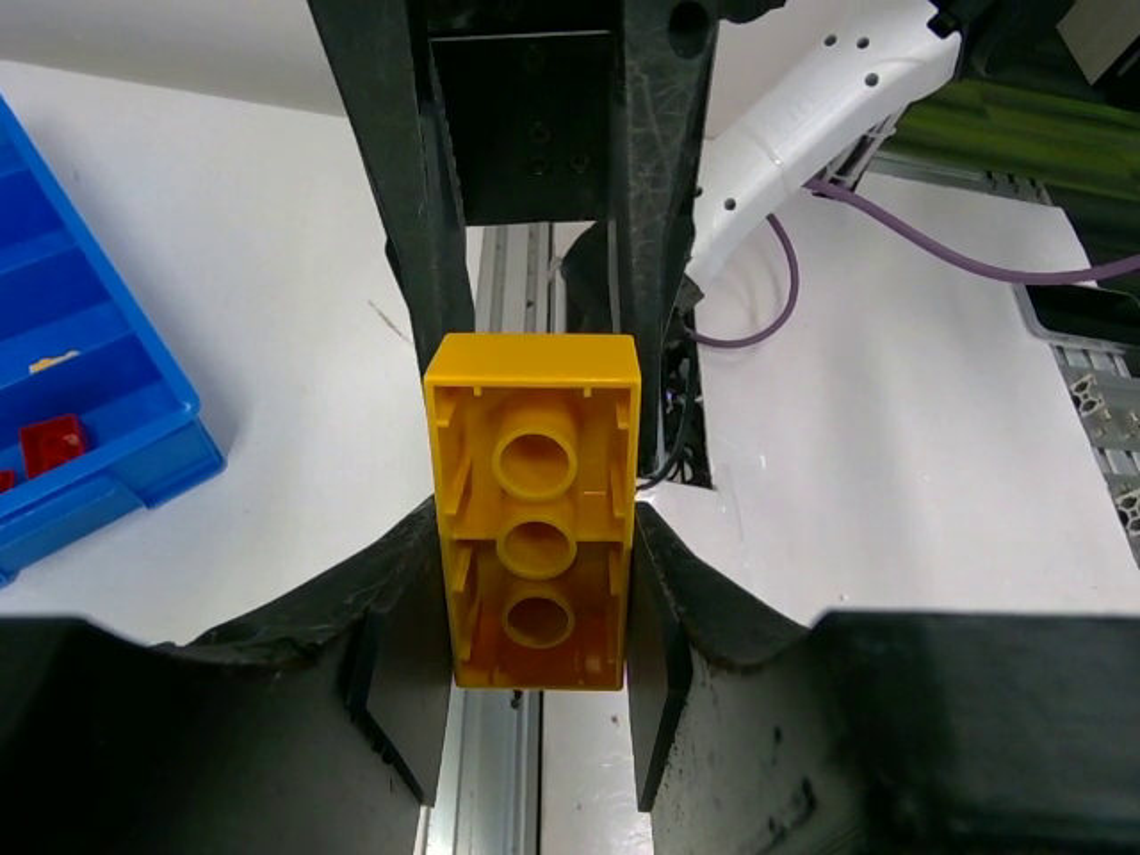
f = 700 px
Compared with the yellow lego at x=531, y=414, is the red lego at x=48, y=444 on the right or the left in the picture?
left
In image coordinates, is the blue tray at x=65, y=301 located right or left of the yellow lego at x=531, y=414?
left
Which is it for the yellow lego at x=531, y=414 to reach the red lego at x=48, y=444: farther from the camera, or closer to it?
farther
